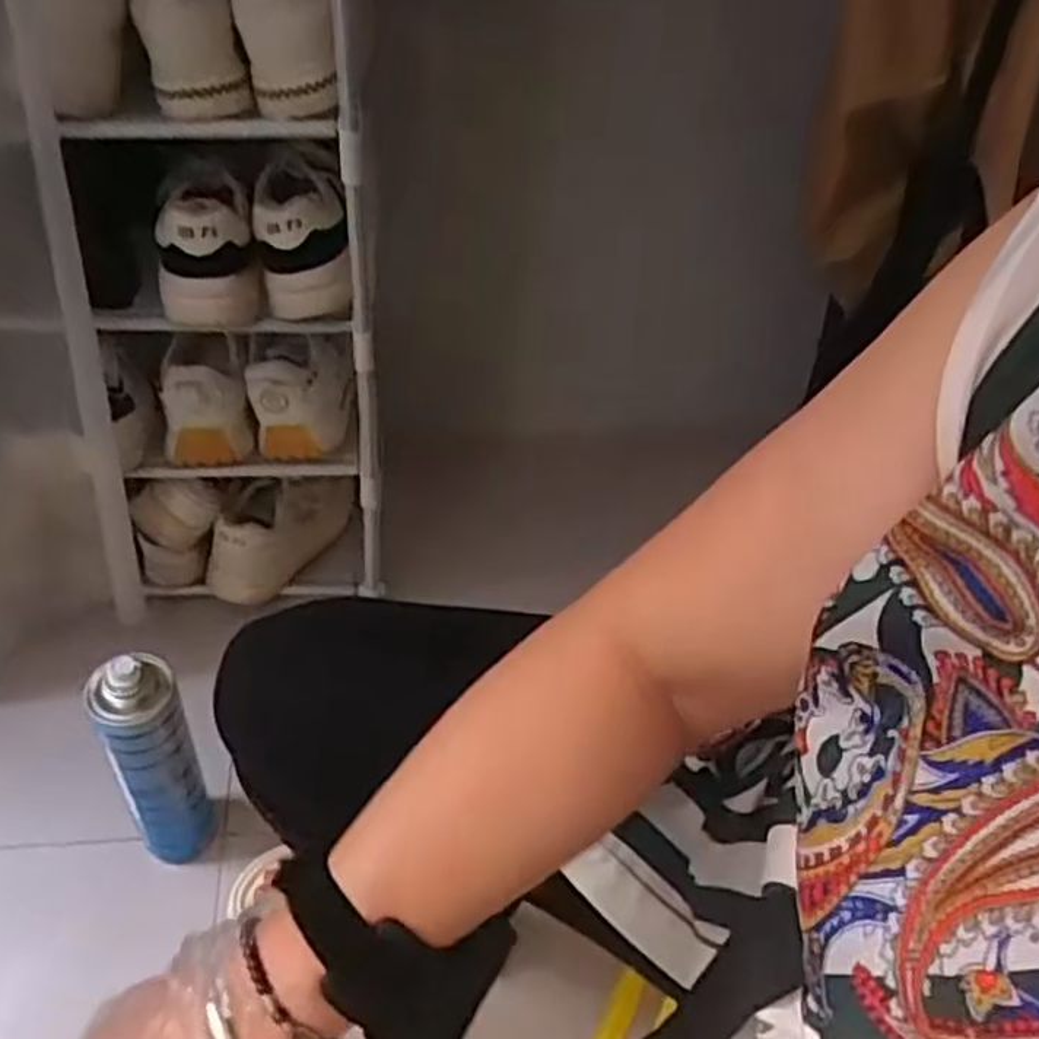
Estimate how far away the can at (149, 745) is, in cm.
74.4
